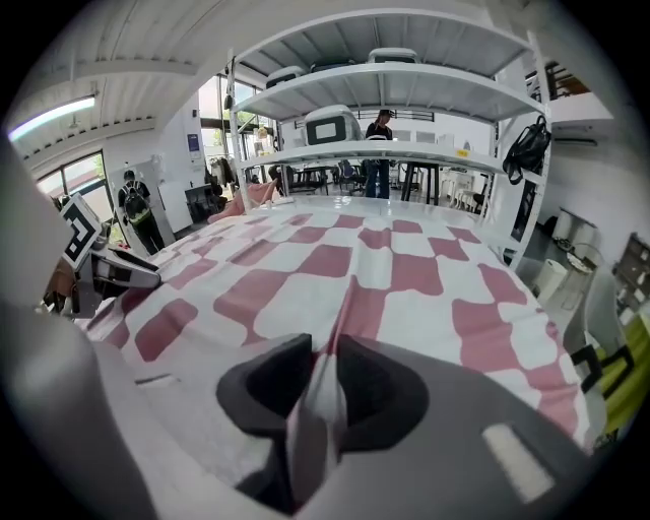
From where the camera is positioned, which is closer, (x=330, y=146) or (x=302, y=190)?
(x=330, y=146)

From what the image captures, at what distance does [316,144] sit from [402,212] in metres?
0.675

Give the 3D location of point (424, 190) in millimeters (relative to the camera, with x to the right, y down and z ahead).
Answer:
(3613, -2550, 4767)

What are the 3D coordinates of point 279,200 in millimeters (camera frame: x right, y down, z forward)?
(-403, -530, 1286)

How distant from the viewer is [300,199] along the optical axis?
1292 mm

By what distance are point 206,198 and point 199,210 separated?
46.4 centimetres

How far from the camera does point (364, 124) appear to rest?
4528 millimetres

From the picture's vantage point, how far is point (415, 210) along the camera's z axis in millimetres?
927

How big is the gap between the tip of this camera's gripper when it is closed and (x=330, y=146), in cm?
88.4

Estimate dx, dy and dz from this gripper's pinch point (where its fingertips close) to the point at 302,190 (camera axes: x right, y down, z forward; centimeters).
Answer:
(-27.5, -90.7, 166.8)

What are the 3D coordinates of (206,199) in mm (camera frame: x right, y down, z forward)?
(-3038, -1555, 3218)

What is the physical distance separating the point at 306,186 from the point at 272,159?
1266mm

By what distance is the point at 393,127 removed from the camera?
4799 mm

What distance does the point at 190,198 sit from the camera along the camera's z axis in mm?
2760

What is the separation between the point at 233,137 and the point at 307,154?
61.9cm

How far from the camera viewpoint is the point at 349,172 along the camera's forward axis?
15.556 ft

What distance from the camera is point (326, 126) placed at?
0.720m

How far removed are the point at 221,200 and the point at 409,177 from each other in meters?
4.595

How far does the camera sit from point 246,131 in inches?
165.86

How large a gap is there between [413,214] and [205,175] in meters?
4.900

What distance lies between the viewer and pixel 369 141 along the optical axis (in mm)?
634
